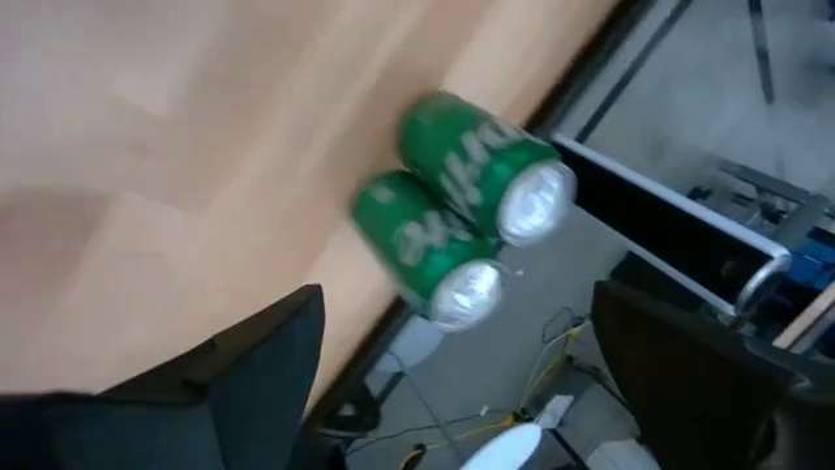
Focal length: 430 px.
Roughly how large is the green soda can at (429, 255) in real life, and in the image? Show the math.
Physical size ≈ 13.1 cm
Edges: (359, 192), (491, 310)
Size in the image = √((491 - 359)² + (310 - 192)²) = 177 px
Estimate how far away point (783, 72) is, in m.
2.36
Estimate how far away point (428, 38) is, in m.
0.29
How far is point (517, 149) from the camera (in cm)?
23.7
